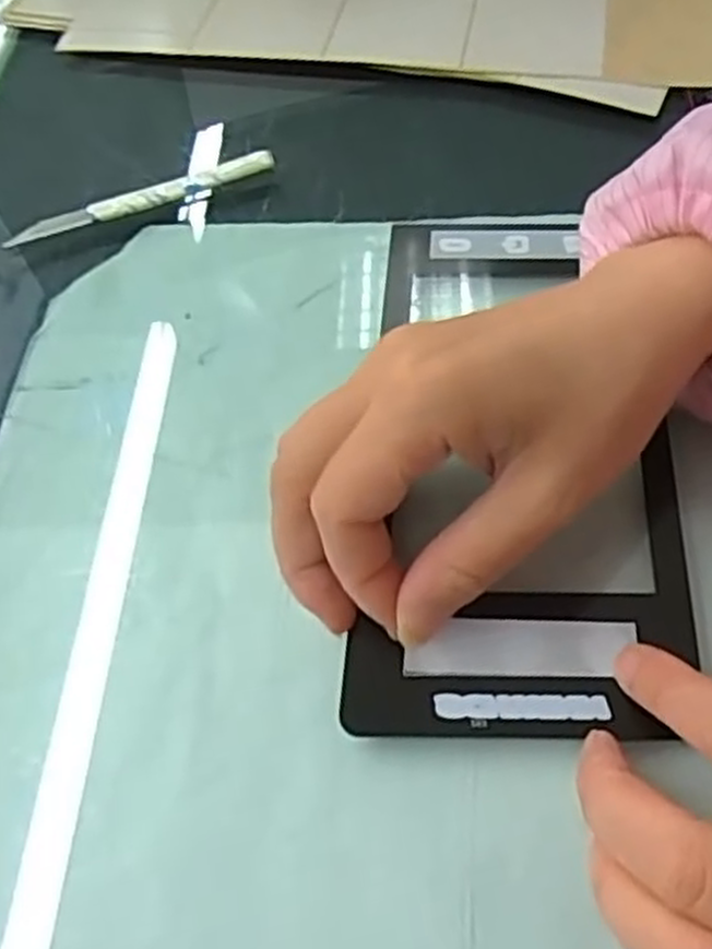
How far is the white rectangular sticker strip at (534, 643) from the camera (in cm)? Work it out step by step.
Edges: (411, 648), (627, 647)
True size ≈ 6.1 cm
Size in the image = √((627 - 411)² + (648 - 647)²) = 216 px
Focal length ≈ 870 px
Depth = focal length · true size / size in the image = 870 · 6.1 / 216 = 24.6 cm
